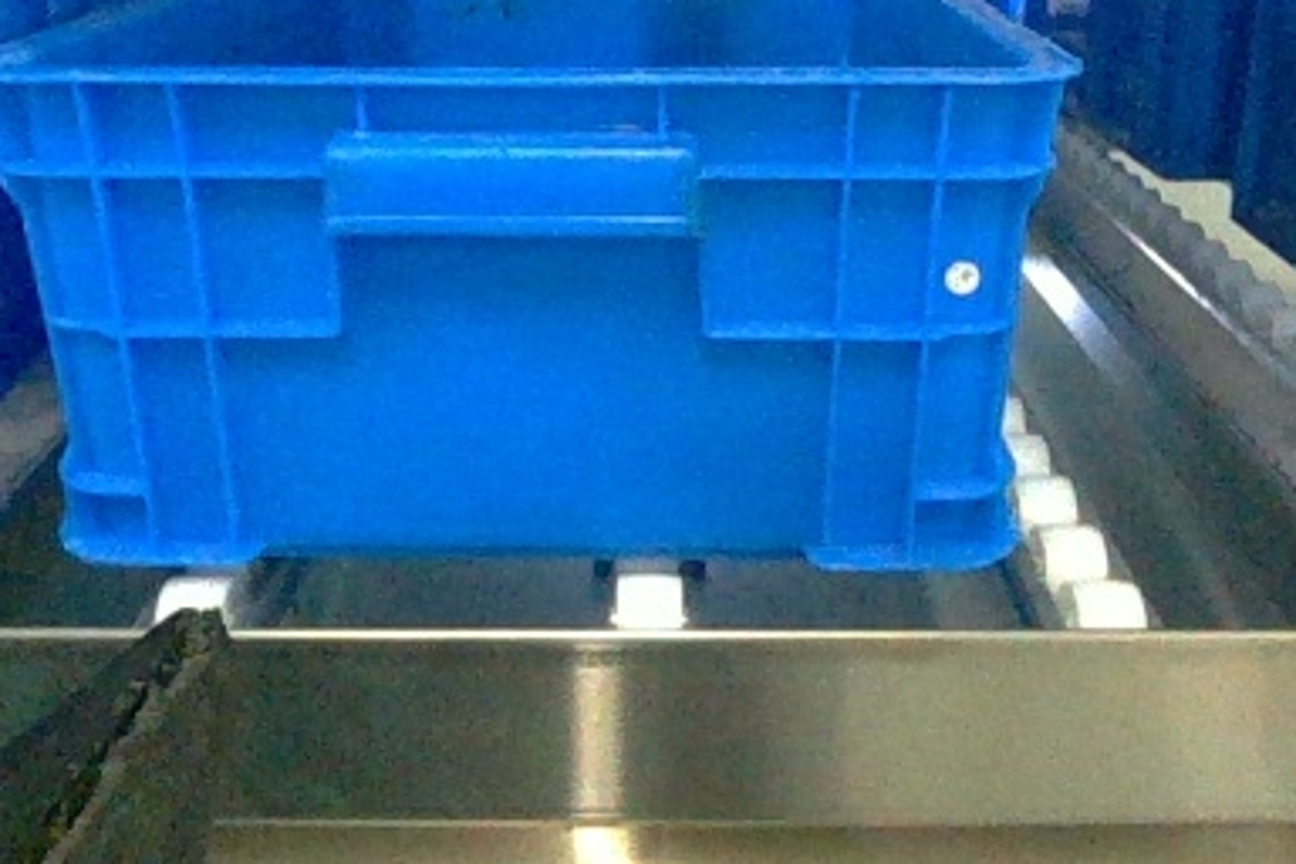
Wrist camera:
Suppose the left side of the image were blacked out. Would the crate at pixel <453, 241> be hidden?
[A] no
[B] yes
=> [B] yes
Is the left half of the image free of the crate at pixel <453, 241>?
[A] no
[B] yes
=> [A] no
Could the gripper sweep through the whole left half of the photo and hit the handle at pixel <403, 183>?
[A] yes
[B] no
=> [A] yes
